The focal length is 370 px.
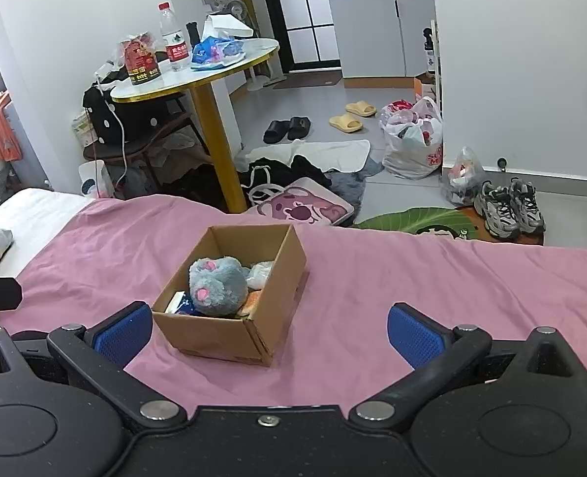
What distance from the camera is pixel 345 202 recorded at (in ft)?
4.46

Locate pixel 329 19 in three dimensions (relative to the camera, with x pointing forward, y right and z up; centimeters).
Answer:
(264.5, 32.8, 179.7)

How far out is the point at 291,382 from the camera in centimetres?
43.6

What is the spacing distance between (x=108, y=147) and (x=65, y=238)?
72.6 cm

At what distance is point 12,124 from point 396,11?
250.1cm

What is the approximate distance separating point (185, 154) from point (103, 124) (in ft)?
1.53

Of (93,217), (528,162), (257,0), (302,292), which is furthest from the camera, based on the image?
(257,0)

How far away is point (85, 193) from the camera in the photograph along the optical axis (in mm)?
1381

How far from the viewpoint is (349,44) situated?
2.30 m

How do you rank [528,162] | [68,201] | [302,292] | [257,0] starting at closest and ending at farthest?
[302,292] → [68,201] → [528,162] → [257,0]

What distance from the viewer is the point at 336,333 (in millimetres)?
489

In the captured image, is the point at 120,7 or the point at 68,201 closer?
the point at 68,201

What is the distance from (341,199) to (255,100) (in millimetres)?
1692

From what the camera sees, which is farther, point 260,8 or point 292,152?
point 260,8

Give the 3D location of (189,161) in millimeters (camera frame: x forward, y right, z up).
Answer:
(1707, -504, 373)

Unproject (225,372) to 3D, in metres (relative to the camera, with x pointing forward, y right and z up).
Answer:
(0.460, -0.088, -0.179)

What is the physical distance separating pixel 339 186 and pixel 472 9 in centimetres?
90.8

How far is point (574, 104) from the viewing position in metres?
1.01

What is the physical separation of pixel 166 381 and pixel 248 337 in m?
0.14

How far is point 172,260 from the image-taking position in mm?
677

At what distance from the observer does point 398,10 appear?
200.1 cm

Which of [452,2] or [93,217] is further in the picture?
[452,2]

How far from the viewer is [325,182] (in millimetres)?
1560
